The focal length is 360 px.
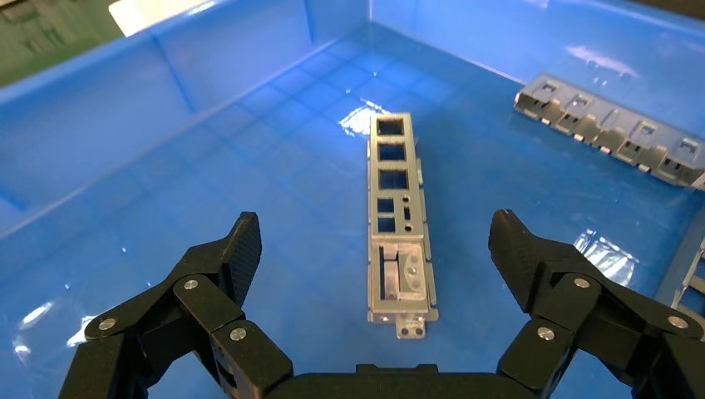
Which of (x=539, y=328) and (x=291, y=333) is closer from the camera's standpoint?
(x=539, y=328)

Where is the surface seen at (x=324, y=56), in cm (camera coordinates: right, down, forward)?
(-2.4, -12.6, 30.7)

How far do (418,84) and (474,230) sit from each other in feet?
0.438

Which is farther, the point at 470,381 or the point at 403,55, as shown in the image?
the point at 403,55

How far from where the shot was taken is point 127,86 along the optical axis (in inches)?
8.74

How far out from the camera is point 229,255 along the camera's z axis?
12.2 centimetres

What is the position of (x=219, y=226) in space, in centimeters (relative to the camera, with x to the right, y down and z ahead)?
(-8.0, 1.3, 21.6)

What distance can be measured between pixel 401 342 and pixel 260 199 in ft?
0.389

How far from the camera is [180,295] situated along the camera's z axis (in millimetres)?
100

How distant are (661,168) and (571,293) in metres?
0.185

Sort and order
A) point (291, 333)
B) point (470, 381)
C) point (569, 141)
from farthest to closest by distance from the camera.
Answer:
point (569, 141), point (291, 333), point (470, 381)

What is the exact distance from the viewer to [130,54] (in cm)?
21.4

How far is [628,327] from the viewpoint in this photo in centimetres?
9.4

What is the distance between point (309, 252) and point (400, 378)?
5.46 inches

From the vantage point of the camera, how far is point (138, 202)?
8.93 inches

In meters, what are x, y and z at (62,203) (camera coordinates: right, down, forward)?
(-0.185, 0.000, 0.228)

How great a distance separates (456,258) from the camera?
0.656ft

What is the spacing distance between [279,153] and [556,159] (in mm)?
184

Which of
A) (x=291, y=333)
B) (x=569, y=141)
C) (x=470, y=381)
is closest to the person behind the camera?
(x=470, y=381)

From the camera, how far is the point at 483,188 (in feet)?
0.741

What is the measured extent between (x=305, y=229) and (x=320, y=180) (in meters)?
0.037

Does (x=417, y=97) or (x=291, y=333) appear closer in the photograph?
(x=291, y=333)

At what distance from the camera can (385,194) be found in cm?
19.0
